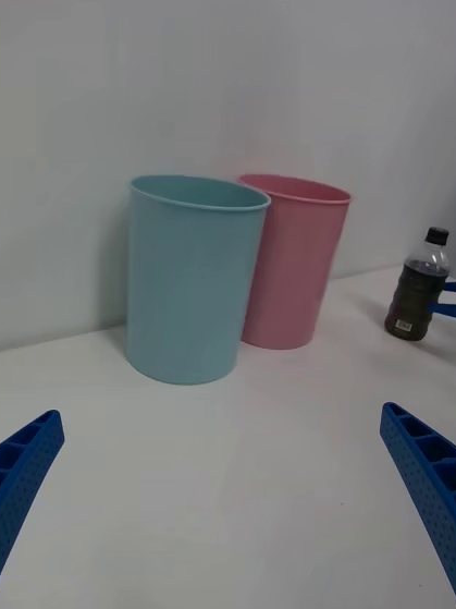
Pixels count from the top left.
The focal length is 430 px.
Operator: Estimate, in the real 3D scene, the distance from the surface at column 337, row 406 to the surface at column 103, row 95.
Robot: 441 millimeters
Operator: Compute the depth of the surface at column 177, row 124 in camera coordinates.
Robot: 531 millimeters
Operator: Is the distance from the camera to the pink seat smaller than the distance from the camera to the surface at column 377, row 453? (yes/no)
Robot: not found
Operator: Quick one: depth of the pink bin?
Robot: 544 millimeters
